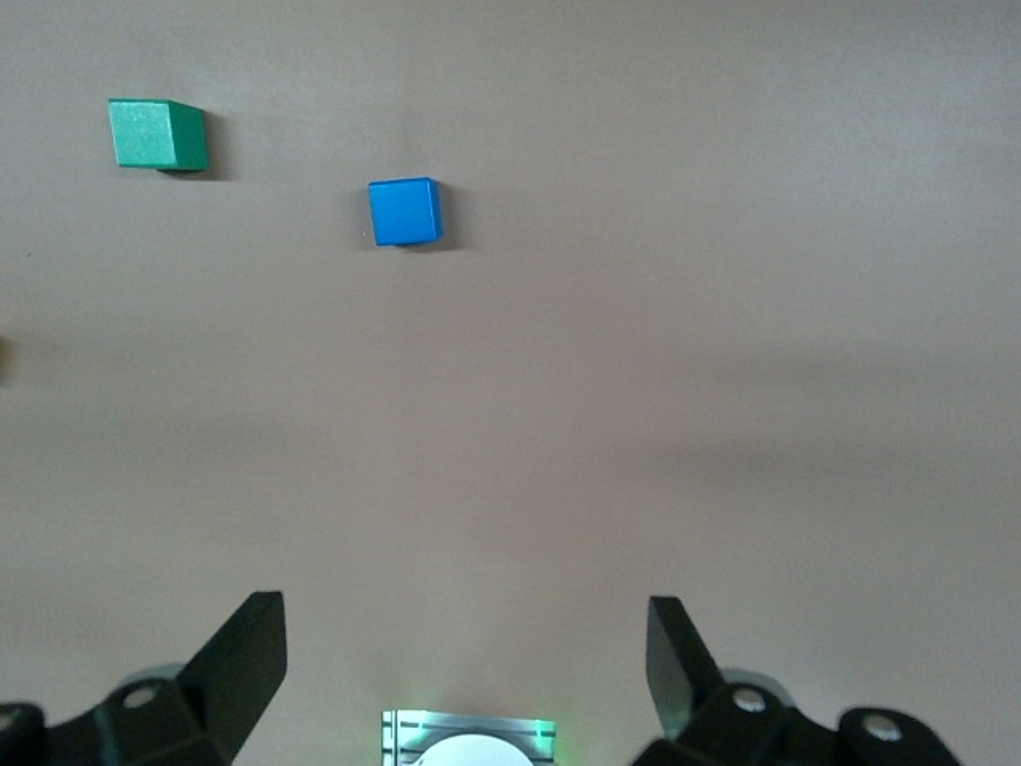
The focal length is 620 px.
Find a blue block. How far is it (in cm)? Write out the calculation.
Pixel: (406, 211)
Edges: (371, 215), (441, 209)
Size in the image = √((441 − 371)² + (215 − 209)²) = 70 px
Physical size ≈ 5.5 cm
Depth = focal length × physical size ÷ size in the image = 620 × 5.5 ÷ 70 = 48.7 cm
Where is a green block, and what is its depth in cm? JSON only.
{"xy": [157, 134], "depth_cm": 47.3}
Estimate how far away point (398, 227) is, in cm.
48.9
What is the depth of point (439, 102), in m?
0.51
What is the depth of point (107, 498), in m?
0.62
